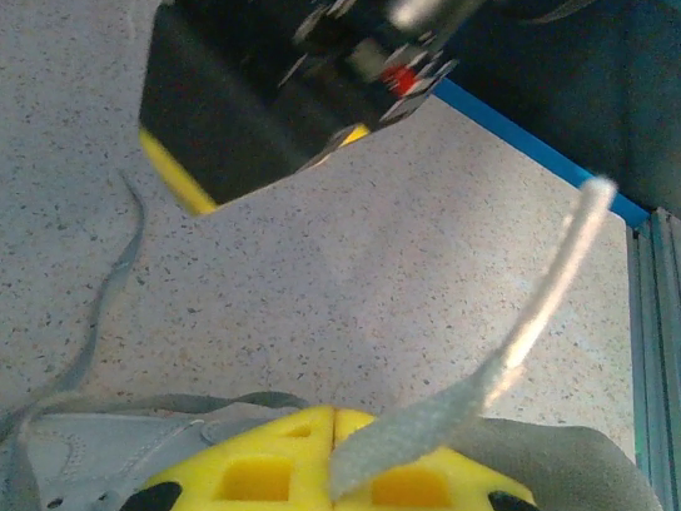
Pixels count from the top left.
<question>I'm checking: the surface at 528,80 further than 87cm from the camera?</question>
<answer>nope</answer>
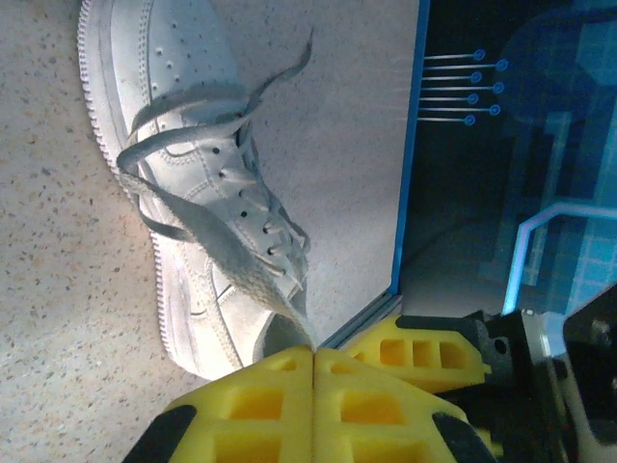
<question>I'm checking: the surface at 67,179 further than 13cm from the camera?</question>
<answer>yep</answer>
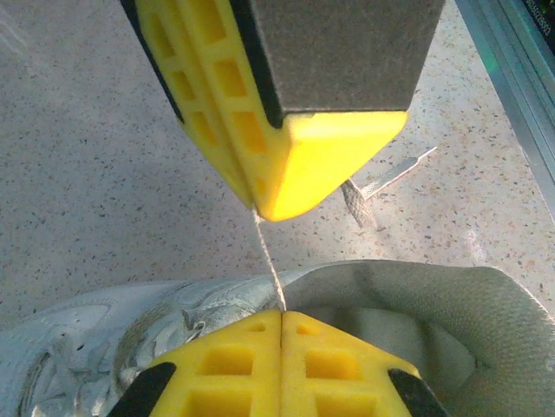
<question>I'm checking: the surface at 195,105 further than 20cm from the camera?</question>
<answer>nope</answer>
